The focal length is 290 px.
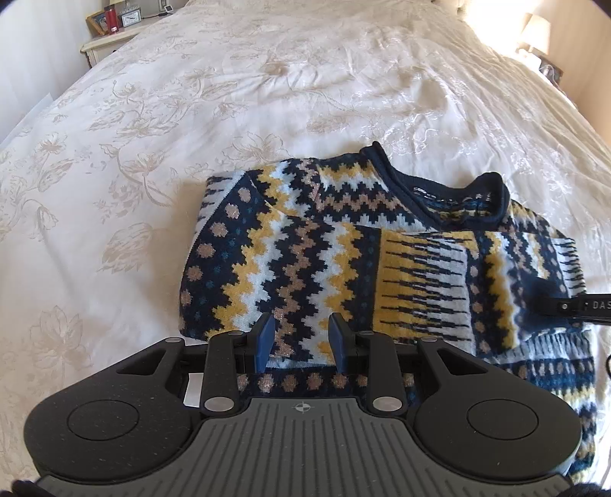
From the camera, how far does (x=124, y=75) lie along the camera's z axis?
400 millimetres

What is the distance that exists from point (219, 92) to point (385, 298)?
14.48 inches

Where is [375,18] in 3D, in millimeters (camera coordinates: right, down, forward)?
(269, -876, 756)

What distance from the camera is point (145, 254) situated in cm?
22.4

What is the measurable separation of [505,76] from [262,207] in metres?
1.027

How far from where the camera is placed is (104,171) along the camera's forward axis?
266 millimetres

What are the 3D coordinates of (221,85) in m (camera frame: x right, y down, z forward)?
(-0.127, -0.266, 0.376)

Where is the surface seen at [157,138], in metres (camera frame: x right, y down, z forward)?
(-0.182, -0.147, 0.303)

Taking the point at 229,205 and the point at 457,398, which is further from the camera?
the point at 229,205

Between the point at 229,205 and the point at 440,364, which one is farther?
the point at 229,205

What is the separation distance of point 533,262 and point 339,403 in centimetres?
32.4

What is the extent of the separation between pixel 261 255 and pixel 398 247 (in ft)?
0.382

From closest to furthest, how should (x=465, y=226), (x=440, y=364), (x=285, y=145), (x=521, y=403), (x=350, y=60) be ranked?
(x=521, y=403), (x=440, y=364), (x=465, y=226), (x=285, y=145), (x=350, y=60)

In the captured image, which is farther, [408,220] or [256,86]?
[256,86]

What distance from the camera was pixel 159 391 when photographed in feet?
0.201

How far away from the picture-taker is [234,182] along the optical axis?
223 mm

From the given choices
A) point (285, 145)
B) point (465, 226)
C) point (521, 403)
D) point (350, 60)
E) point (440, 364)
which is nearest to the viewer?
point (521, 403)

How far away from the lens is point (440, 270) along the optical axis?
9.01 inches

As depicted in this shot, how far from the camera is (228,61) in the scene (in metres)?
0.432

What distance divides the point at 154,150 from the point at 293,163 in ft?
0.557

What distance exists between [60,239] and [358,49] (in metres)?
0.682

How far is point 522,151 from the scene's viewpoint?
37.7 cm

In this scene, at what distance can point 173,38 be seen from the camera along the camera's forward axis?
51.0 centimetres
